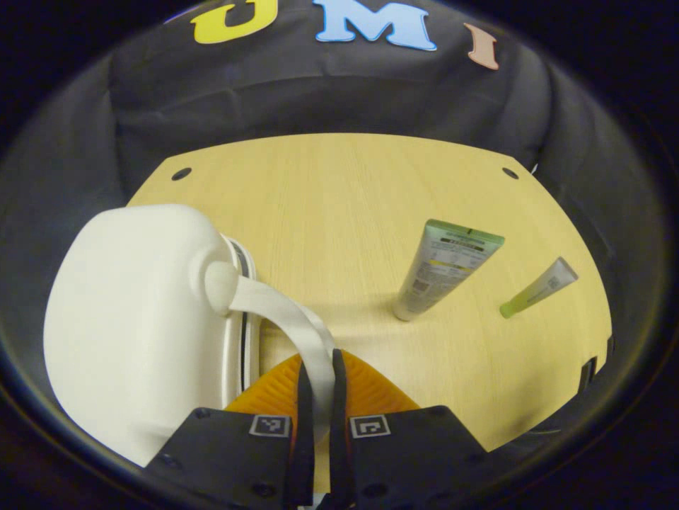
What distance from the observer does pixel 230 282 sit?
0.466 ft

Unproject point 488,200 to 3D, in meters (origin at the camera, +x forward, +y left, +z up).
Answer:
(0.412, -0.339, 0.140)

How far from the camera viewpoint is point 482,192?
428 millimetres

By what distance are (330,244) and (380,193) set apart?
6.39 inches

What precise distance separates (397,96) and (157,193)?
886 millimetres

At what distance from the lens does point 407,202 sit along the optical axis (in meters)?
0.387

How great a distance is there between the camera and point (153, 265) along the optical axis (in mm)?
120

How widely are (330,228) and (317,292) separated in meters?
0.119

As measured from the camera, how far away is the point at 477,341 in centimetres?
24.3

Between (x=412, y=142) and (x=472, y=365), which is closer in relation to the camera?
(x=472, y=365)

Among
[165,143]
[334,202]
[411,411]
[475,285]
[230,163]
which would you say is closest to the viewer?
[411,411]

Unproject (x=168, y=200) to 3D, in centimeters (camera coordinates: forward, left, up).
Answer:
(39.5, 39.3, 14.6)

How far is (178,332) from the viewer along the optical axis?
0.109m

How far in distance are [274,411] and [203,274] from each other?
112mm

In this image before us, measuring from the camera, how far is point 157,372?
0.088 metres

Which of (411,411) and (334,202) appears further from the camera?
(334,202)

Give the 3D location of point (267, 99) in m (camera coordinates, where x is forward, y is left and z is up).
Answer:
(0.609, 0.251, 0.659)

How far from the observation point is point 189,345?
11.1 centimetres

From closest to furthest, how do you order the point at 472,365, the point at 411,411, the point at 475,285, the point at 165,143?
the point at 411,411, the point at 472,365, the point at 475,285, the point at 165,143

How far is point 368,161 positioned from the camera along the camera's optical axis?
1.555ft

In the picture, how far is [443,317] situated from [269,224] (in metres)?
0.307

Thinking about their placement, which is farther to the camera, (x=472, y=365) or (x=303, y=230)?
(x=303, y=230)

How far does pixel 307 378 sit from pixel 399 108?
37.45 inches
